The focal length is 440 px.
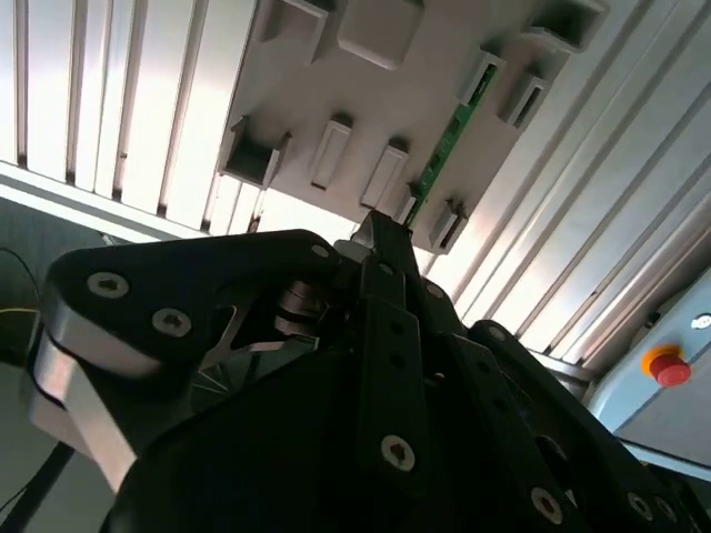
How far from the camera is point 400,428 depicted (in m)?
0.071

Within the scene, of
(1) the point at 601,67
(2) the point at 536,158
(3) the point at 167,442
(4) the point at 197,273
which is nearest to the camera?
(3) the point at 167,442

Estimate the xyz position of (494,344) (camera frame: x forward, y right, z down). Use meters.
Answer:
(0.120, 0.038, 0.022)

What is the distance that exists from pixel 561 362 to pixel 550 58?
0.299 m

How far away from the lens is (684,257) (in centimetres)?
38.4

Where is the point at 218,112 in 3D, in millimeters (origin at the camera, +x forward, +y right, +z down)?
(339, -105, -116)

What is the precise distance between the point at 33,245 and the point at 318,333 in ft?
5.374

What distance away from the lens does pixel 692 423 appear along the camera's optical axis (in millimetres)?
448

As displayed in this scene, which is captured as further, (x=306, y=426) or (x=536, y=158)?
(x=536, y=158)

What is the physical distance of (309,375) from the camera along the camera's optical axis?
82mm

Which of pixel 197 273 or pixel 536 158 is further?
pixel 536 158

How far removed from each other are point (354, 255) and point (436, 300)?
28 mm

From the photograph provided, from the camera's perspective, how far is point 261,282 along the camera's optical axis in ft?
0.335

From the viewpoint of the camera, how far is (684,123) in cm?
32.7

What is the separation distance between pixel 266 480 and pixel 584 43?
304 millimetres

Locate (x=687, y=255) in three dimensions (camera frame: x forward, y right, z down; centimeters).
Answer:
(38.4, 29.4, -0.6)

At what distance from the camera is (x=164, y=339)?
0.237 ft

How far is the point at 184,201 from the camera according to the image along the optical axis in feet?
1.250

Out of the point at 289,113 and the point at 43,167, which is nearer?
the point at 289,113

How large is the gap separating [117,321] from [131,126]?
33.2 centimetres

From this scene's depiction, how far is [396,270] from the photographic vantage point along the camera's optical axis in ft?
0.428

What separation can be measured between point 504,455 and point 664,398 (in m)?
0.463

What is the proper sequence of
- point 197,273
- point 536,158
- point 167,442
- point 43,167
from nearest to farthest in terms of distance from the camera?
1. point 167,442
2. point 197,273
3. point 536,158
4. point 43,167
